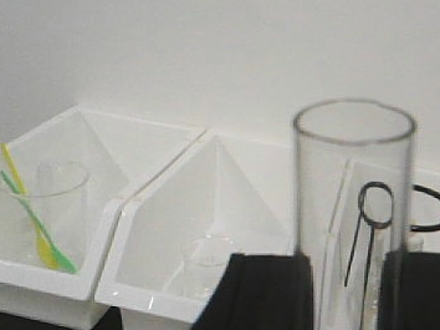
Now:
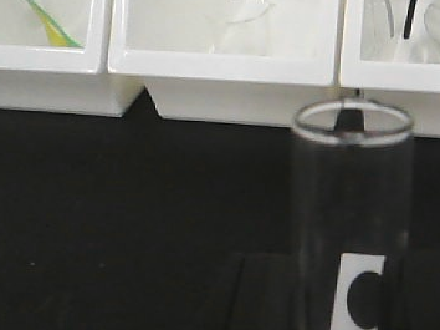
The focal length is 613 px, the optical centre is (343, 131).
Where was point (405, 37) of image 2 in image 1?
[343, 286]
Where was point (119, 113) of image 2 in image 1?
[89, 329]
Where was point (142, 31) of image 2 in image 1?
[130, 266]
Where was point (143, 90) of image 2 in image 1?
[112, 306]
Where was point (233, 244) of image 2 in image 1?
out of view
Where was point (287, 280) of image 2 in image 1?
on the gripper
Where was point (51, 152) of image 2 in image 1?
out of view
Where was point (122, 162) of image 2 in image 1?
out of view
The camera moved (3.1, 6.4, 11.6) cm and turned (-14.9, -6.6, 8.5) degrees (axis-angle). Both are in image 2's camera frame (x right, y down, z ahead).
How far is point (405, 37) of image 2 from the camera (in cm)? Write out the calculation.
Same point in image 1: (343, 286)
Lens distortion: small
Without the rotation = (343, 286) rotated by (14.9, 6.6, -8.5) degrees = (424, 118)
Disparity in y = 118 − 37 = 81 px
Pixels from centre = 118 − 131 = -13 px
Depth = (focal length × move down − pixels from centre × move ahead) / disparity = (613 × 6.4 − (-13) × 11.6) / 81 = (3923.2 − (-150.8)) / 81 = 4074 / 81 = 50.3 cm
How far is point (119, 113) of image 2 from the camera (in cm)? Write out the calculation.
Same point in image 1: (89, 329)
Lens distortion: small
Without the rotation = (89, 329) rotated by (14.9, 6.6, -8.5) degrees = (197, 186)
Disparity in x = 197 − 119 = 78 px
Pixels from centre = 197 − 343 = -146 px
Depth = (focal length × move right − pixels from centre × move ahead) / disparity = (613 × 3.1 − (-146) × 11.6) / 78 = (1900.3 − (-1693.6)) / 78 = 3593.9 / 78 = 46.1 cm
